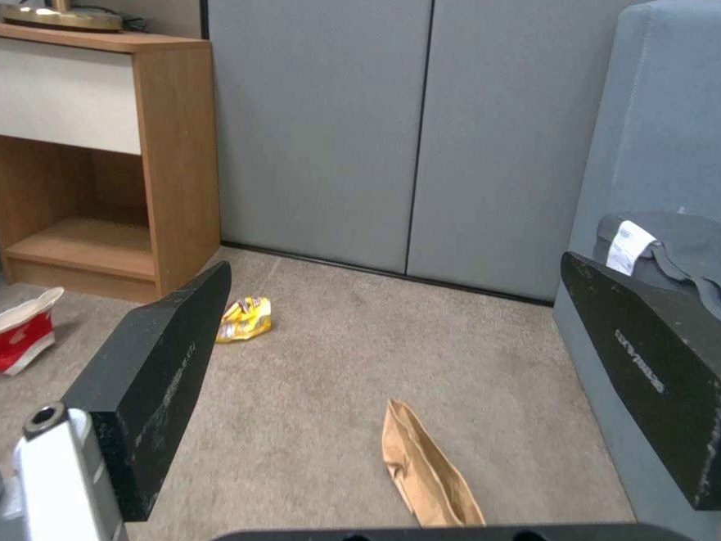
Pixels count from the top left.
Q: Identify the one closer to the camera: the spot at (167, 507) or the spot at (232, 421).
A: the spot at (167, 507)
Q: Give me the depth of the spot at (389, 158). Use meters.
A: 1.020 meters
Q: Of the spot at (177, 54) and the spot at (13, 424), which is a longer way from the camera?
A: the spot at (177, 54)
